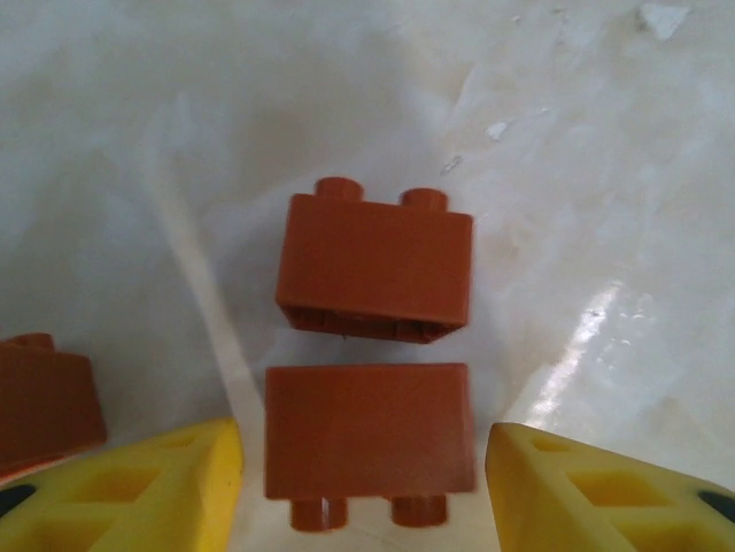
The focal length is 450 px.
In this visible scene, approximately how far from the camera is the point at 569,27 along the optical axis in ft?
0.410

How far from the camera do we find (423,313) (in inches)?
2.85

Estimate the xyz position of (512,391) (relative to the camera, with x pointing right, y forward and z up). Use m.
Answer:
(0.034, 0.100, -0.025)

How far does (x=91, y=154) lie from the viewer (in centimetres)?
10.9

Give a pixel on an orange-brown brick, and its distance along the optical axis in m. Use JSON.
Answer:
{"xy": [368, 431], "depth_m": 0.073}

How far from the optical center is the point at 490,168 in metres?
0.113

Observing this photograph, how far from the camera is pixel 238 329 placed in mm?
100

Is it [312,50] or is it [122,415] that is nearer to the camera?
[122,415]

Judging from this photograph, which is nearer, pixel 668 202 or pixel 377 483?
pixel 377 483

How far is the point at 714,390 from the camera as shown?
102 millimetres

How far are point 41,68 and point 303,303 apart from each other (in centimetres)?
10.1

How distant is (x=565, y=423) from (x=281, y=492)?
64 mm

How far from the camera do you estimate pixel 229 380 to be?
0.097 meters

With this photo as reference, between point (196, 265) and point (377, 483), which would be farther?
point (196, 265)

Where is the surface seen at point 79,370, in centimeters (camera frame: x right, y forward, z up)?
(-5.8, 9.2, -1.9)

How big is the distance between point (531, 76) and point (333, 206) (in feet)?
0.261

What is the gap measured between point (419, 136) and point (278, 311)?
5.6 centimetres

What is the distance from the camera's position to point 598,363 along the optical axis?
10.2cm
